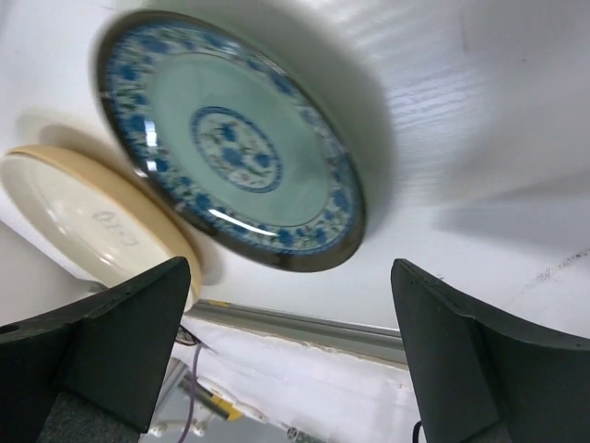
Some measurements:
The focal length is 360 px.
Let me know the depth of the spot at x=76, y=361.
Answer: 7.6 centimetres
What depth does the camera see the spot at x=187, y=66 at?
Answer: 15.5 centimetres
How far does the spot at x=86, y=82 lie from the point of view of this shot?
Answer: 20.8 centimetres
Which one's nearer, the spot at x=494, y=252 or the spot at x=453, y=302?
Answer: the spot at x=453, y=302
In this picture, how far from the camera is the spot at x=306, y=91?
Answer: 12.8 centimetres
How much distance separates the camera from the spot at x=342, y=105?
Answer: 13.7 centimetres
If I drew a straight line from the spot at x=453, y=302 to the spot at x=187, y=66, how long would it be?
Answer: 13.8 centimetres
